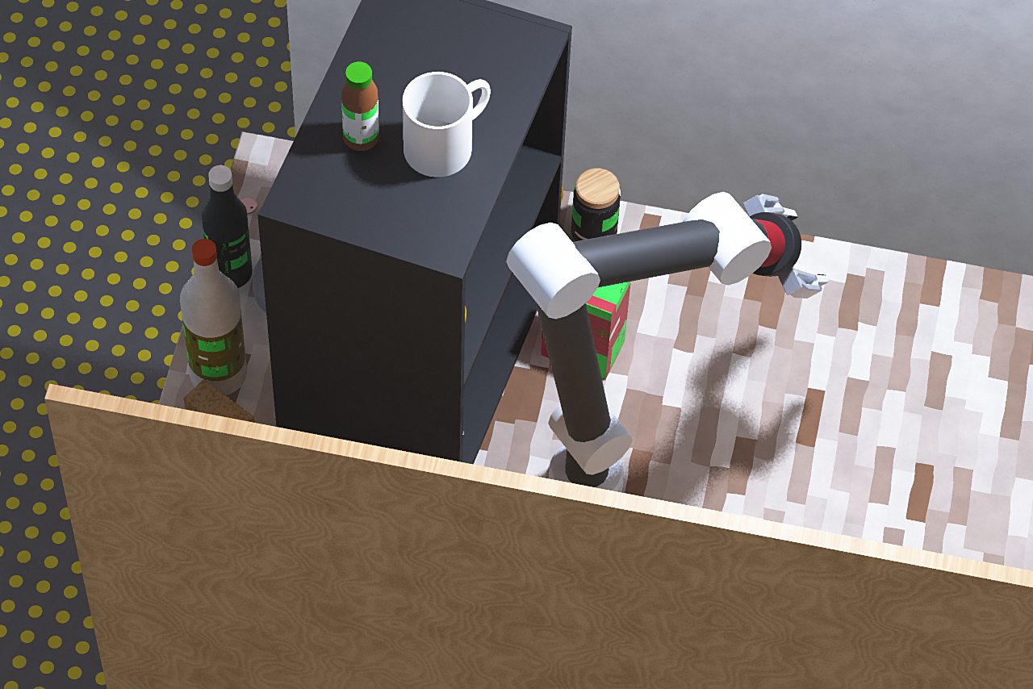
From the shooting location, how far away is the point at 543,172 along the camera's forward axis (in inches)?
155.13

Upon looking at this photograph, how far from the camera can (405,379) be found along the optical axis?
12.424 ft

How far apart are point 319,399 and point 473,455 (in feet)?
0.779

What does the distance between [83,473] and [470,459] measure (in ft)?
1.993

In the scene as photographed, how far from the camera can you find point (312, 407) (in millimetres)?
3932

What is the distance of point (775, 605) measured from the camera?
11.598 ft

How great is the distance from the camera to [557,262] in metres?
3.465

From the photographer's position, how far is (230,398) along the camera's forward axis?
400.6cm

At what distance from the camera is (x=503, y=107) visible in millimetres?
3670

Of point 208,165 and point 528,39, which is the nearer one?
point 528,39

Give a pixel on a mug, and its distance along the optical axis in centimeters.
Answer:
[440, 122], 365.2 centimeters

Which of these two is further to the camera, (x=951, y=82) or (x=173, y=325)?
(x=173, y=325)

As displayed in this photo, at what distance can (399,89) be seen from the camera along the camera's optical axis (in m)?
3.679

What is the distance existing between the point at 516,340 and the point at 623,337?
14.2 centimetres

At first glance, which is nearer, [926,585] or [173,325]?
[926,585]

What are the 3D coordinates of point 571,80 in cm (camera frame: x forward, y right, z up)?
(453.2, 8.1, 38.8)

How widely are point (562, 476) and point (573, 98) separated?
2.601 ft

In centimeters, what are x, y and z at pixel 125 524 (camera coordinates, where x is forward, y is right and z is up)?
(369.8, -46.9, -21.5)
